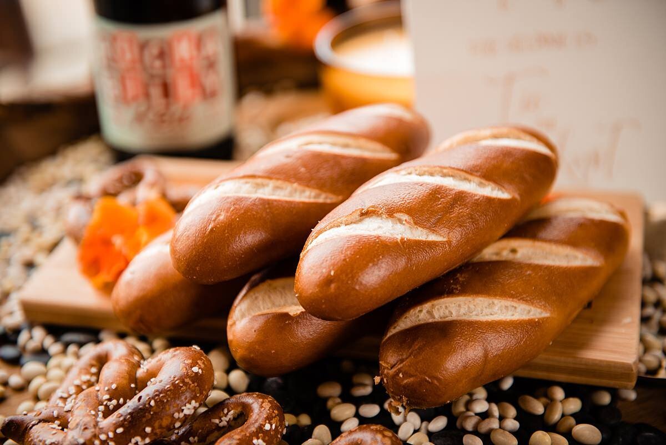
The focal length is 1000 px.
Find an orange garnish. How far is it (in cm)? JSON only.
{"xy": [120, 236], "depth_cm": 42.6}
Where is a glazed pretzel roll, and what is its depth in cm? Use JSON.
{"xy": [422, 219], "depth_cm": 35.4}
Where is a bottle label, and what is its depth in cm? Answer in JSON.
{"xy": [165, 83], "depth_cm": 49.7}
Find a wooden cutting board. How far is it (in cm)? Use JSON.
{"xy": [565, 358], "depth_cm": 37.9}
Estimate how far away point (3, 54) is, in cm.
64.5
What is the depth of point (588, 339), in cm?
38.7
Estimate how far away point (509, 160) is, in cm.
38.6
